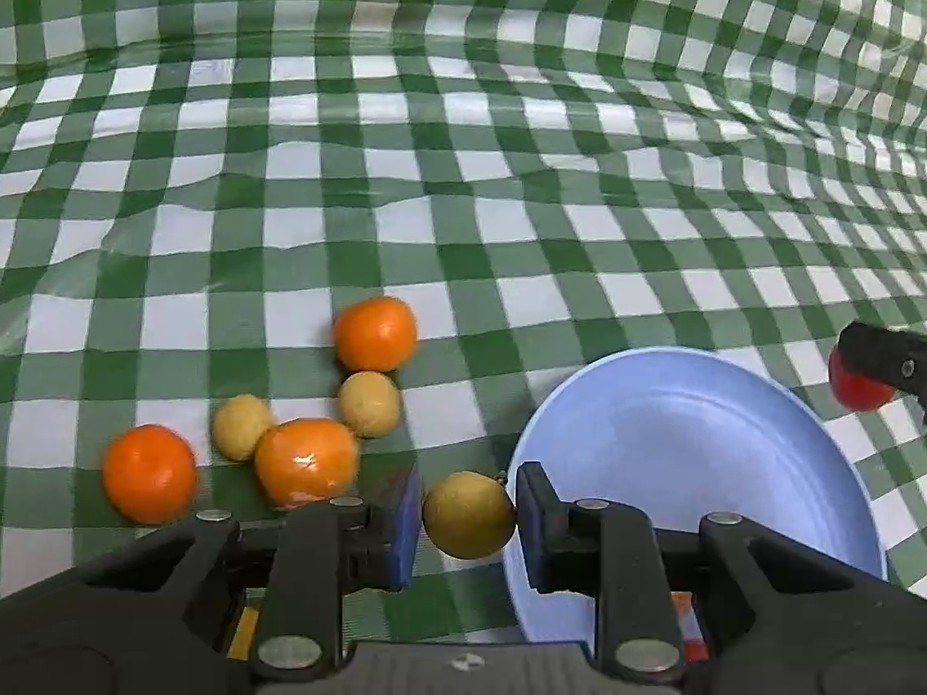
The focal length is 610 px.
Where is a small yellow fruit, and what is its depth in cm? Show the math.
Location: (468, 511)
Edge pixels: (430, 538), (506, 494)
Size in pixels = √((506 - 430)² + (538 - 494)²) = 88 px
Real size ≈ 2.1 cm
Distance from the camera = focal length · real size / size in pixels = 610 · 2.1 / 88 = 14.6 cm
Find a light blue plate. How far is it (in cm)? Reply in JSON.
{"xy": [681, 434], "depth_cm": 28.8}
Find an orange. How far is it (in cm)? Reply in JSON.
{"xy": [150, 474], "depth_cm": 19.8}
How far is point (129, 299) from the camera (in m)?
0.266
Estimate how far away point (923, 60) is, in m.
0.560
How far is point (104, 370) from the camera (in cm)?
24.0
